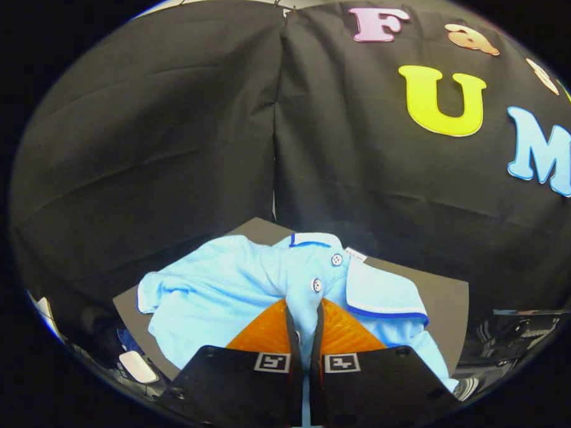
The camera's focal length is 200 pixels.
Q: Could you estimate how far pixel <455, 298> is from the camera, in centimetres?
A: about 17.6 centimetres
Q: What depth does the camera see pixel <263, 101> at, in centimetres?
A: about 67.6 centimetres
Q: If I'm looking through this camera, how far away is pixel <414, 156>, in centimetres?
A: about 59.3 centimetres
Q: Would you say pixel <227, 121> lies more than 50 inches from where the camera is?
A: nope
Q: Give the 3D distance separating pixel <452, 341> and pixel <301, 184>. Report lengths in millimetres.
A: about 796 millimetres
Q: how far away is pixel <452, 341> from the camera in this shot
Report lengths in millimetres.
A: about 118 millimetres
